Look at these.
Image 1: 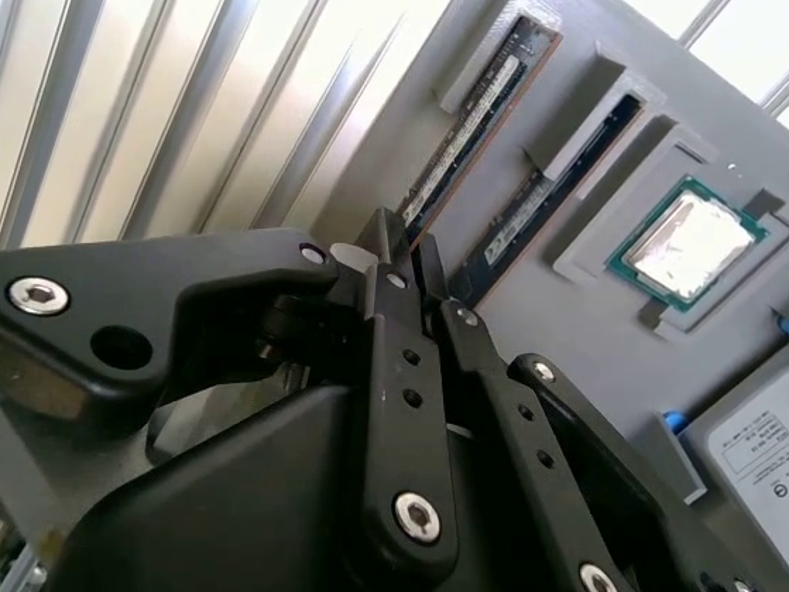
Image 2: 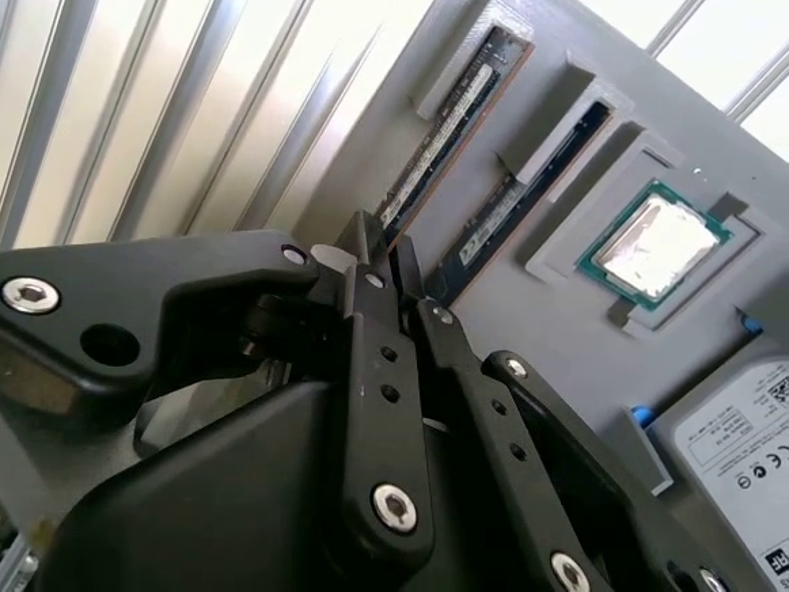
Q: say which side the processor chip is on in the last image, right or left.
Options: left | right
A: right
